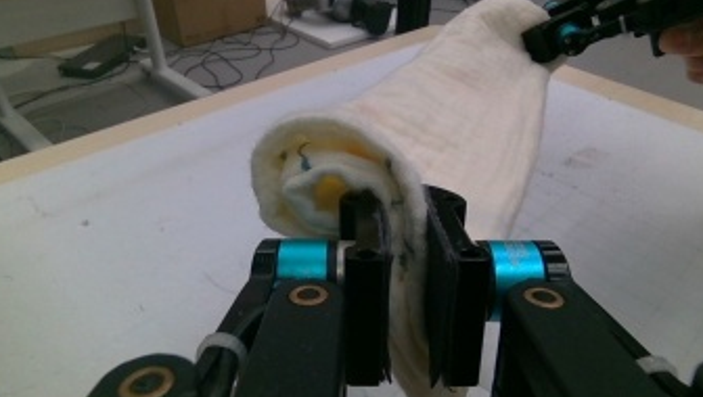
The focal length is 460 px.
Is the point at (323,370) out past 0.03 m from the camera?
(1) No
(2) Yes
2
please estimate depth for the point at (256,120)
(1) 0.456 m
(2) 0.868 m
(3) 0.240 m
(4) 0.126 m
1
What's farther from the viewpoint: the point at (417,308) or the point at (289,15)?
(1) the point at (289,15)
(2) the point at (417,308)
1
If you measured straight from the point at (289,15) to the point at (381,170) with a ruler, what would you get?
(1) 1.883 m
(2) 2.680 m
(3) 1.323 m
2
So how far away from us is the point at (404,247) in this picture?
(1) 0.098 m
(2) 0.144 m
1
How far is the point at (78,95) located from the point at (256,120)?
(1) 1.770 m
(2) 3.164 m
1
Which is closer to the camera if you compare the point at (78,95) and the point at (381,170)?
(1) the point at (381,170)
(2) the point at (78,95)
1
Roughly how far is the point at (417,308) from the point at (404,247) in the actual scene?
0.013 m
